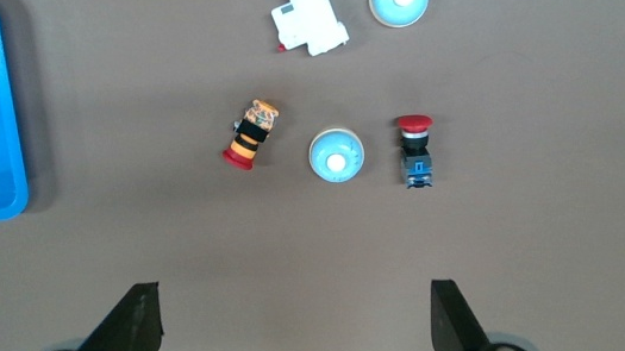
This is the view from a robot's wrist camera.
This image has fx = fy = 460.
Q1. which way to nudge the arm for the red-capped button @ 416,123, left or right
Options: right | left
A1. right

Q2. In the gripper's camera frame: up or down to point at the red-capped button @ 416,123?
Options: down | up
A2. up

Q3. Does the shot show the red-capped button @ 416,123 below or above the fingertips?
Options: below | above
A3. above

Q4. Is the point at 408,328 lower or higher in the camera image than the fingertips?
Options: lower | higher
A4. lower

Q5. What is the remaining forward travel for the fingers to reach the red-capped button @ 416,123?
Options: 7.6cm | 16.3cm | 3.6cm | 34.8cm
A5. 34.8cm

